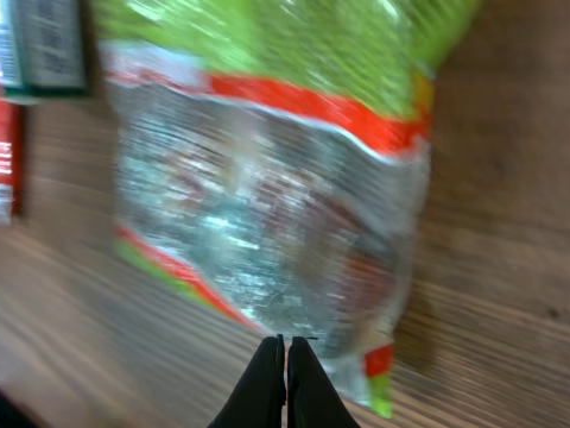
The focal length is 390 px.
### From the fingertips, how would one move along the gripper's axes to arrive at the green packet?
4.4 in to the left, 3.0 in up and 4.4 in forward

